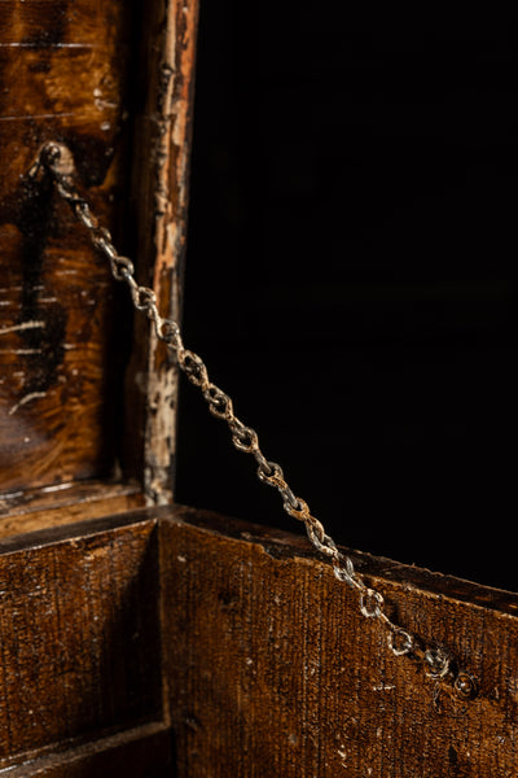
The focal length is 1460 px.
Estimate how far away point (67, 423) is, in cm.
67.7
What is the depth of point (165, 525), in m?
0.645
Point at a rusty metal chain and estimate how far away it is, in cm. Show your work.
Pixel: (241, 431)
Endpoints: (39, 154), (459, 695)
Span in pixels = √((459 − 39)² + (695 − 154)²) = 685 px
Actual span ≈ 26.0 cm
Depth = focal length × actual span ÷ span in pixels = 1460 × 26.0 ÷ 685 = 55.4 cm
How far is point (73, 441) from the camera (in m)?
0.681
